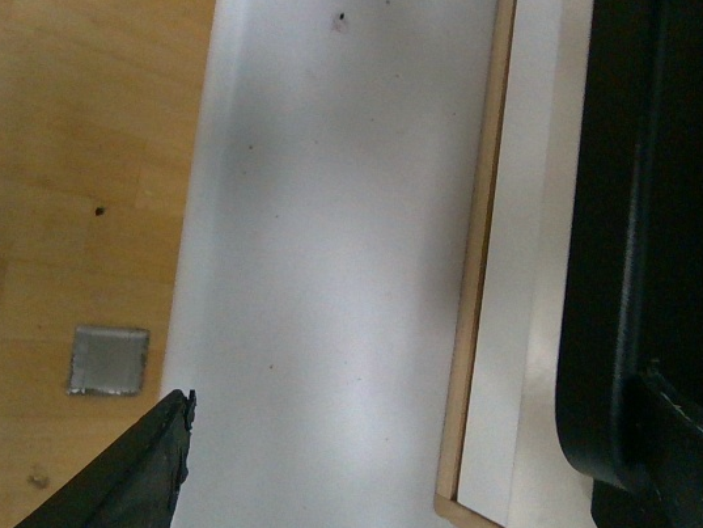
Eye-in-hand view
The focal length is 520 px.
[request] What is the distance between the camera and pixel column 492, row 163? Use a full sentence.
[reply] The distance between the lens and pixel column 492, row 163 is 31.8 centimetres.
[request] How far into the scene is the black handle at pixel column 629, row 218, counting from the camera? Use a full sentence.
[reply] Seen from the camera, the black handle at pixel column 629, row 218 lies at a depth of 9.6 centimetres.
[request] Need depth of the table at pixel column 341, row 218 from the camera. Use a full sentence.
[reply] By my estimate, the table at pixel column 341, row 218 is 27.3 centimetres from the camera.
